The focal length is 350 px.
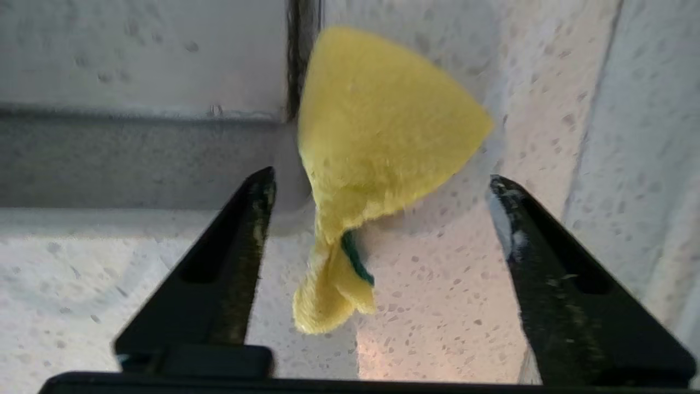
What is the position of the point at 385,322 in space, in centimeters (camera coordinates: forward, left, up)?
(15.8, -1.4, -5.5)

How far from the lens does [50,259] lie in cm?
13.2

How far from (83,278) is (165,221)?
0.038 m

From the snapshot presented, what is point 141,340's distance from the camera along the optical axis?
0.062 metres

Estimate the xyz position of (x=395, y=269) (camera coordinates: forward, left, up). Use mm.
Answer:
(150, -18, -30)

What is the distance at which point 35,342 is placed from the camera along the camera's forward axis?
138mm

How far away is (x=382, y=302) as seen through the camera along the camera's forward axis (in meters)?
0.155

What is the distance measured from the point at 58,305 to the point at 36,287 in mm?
10

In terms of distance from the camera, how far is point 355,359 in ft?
0.534

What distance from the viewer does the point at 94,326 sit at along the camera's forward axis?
0.460 ft

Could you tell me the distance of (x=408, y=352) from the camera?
6.41 inches

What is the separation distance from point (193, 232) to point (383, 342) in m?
0.096

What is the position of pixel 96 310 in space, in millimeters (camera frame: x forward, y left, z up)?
(139, 103, -45)

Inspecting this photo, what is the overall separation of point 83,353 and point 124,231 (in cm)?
5.5

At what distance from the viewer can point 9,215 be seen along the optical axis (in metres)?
0.134

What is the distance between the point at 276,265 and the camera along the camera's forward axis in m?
0.146

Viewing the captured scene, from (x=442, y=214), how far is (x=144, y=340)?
0.113 m
